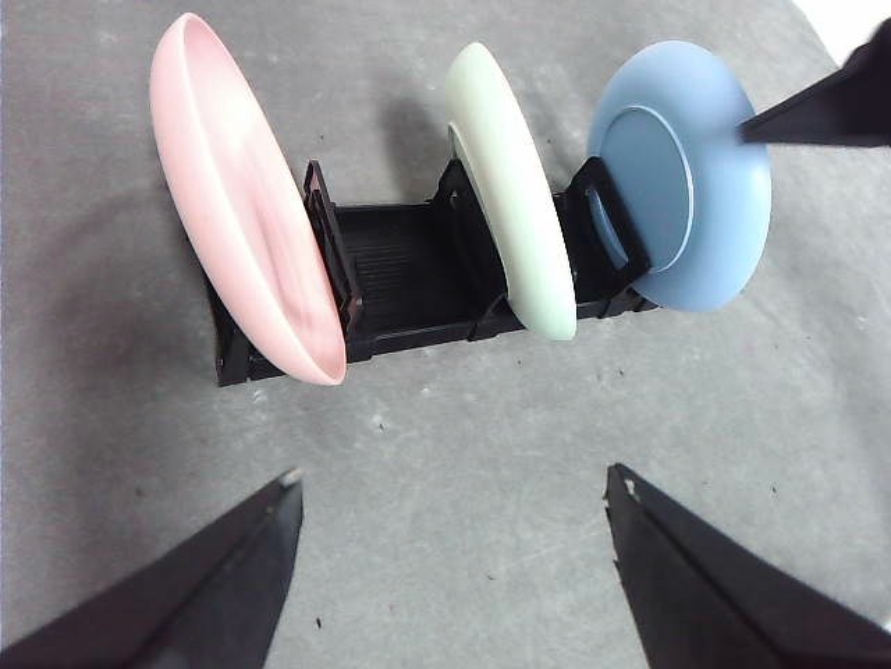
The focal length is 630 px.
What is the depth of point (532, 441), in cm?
46.8
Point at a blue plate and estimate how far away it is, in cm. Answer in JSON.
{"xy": [694, 187], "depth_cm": 41.1}
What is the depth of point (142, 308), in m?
0.396
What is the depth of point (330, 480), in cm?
39.8
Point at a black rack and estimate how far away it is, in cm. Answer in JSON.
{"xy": [415, 272], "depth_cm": 48.5}
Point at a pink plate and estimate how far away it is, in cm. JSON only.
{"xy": [286, 272], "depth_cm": 38.7}
